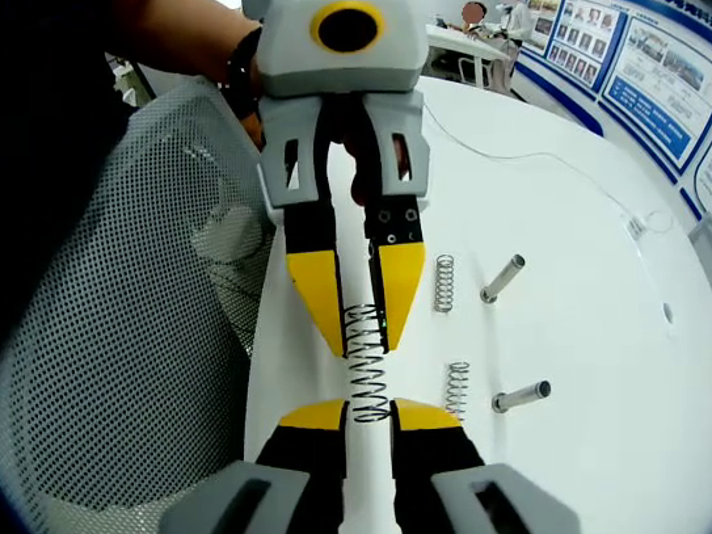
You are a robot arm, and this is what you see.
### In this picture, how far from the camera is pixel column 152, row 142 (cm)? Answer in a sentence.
Relative to the camera, pixel column 152, row 142 sits at a depth of 15.4 centimetres.

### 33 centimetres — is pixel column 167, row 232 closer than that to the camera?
yes

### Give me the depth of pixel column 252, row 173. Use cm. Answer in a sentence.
Pixel column 252, row 173 lies at roughly 26.2 centimetres from the camera.

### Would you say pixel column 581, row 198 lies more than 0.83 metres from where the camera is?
no

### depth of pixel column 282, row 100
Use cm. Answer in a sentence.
The distance from the camera to pixel column 282, row 100 is 11.7 centimetres.

